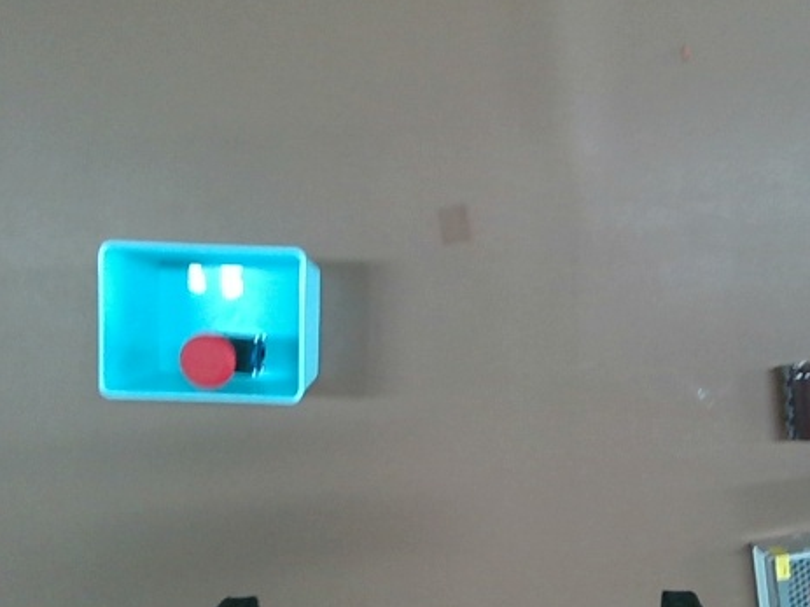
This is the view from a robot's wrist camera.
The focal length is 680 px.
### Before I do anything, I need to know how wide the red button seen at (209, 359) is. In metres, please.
0.037

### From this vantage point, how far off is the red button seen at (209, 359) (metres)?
0.468

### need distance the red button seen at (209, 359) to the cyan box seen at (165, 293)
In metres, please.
0.106

